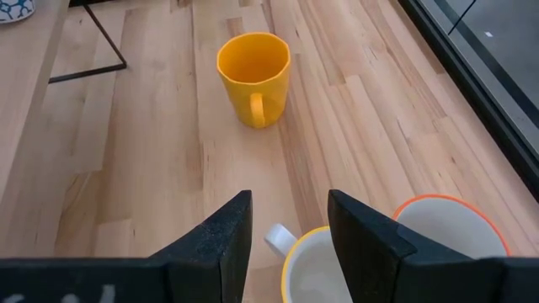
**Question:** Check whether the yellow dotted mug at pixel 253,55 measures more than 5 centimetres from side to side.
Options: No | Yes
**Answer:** Yes

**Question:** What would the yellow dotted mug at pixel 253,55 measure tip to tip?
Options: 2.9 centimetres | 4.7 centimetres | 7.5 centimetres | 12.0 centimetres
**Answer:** 12.0 centimetres

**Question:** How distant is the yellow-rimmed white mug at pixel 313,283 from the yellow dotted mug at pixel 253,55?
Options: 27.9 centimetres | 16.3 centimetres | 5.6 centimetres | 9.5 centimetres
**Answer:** 27.9 centimetres

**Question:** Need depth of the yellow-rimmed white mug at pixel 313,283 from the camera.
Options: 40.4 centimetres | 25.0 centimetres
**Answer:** 25.0 centimetres

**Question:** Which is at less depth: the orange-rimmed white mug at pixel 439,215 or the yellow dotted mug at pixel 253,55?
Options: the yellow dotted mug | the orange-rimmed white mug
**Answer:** the orange-rimmed white mug

